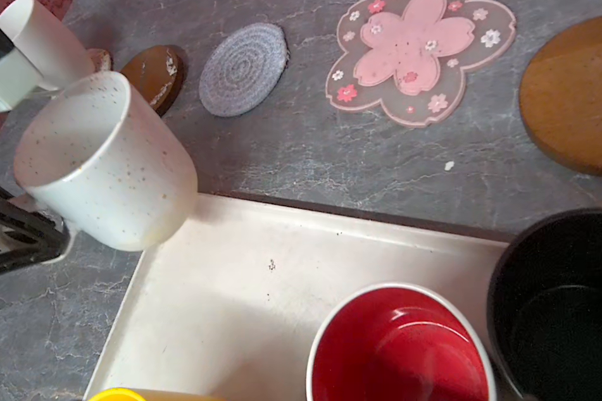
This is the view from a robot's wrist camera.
Question: Which side of the white cup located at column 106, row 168 needs a block so the grey woven round can't slide sideways into it, right or left, from the camera's view? Format: JSON
Answer: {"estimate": "right"}

Question: Tallying items from right to left across the image, does the grey woven round get tallied before the white cup? Format: JSON
Answer: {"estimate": "yes"}

Question: Pulled directly away from the camera, would the grey woven round lead the way ahead of the white cup? Format: JSON
Answer: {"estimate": "yes"}

Question: Scrolling through this picture from its lower end, which of the white cup or the grey woven round do you come across first? Format: JSON
Answer: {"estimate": "the white cup"}

